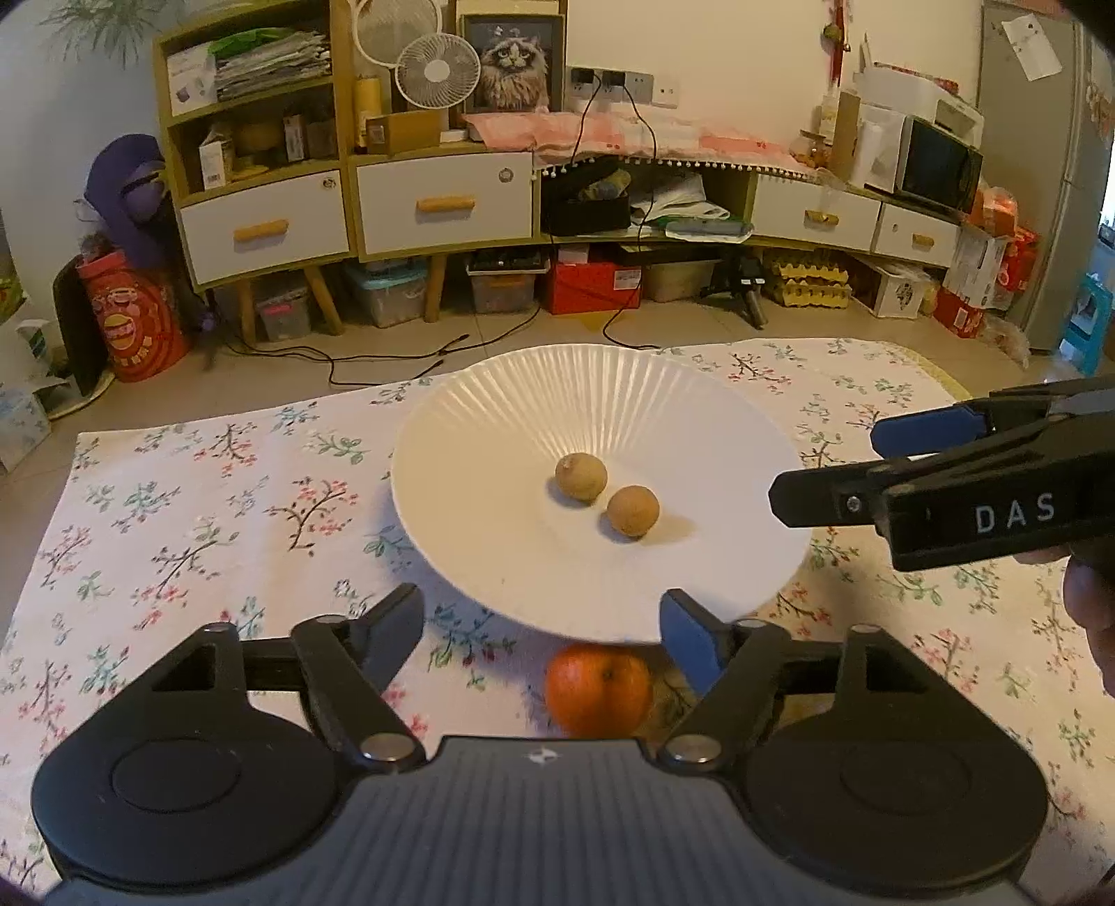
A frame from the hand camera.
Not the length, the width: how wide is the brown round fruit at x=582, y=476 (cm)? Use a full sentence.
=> Side to side, the width of the brown round fruit at x=582, y=476 is about 2.8 cm.
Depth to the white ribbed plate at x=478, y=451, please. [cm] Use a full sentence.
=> The white ribbed plate at x=478, y=451 lies at roughly 28.0 cm from the camera.
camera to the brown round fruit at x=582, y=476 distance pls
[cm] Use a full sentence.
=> The brown round fruit at x=582, y=476 is at a depth of 26.8 cm.
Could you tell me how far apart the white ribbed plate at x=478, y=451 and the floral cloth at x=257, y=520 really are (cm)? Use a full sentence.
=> The actual distance between the white ribbed plate at x=478, y=451 and the floral cloth at x=257, y=520 is close to 13.6 cm.
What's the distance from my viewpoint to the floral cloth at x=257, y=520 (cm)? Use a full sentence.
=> The floral cloth at x=257, y=520 lies at roughly 26.7 cm from the camera.
